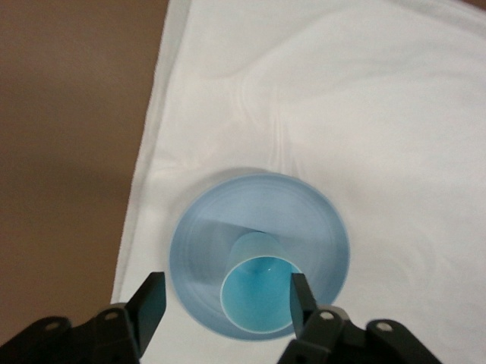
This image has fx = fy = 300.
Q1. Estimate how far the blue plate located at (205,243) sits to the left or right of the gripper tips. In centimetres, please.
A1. left 3.4 cm

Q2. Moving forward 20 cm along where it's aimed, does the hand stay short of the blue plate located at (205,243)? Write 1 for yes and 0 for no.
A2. 0

